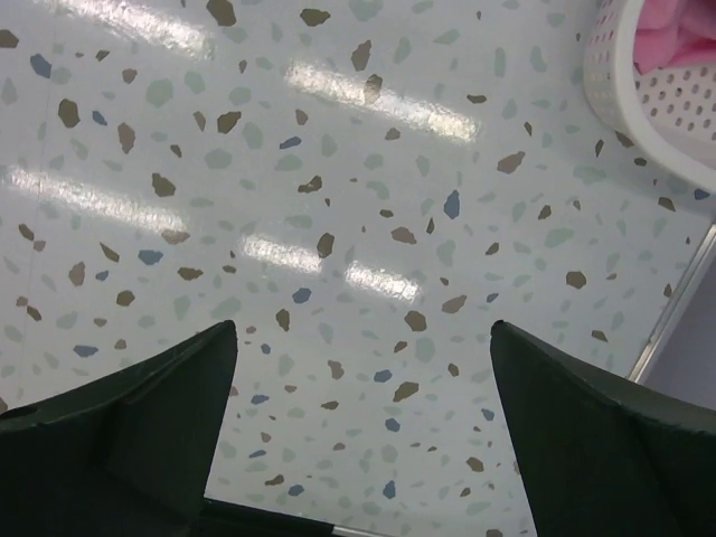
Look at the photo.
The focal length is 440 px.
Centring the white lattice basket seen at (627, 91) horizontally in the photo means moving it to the left.
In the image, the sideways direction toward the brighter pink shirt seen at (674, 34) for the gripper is right.
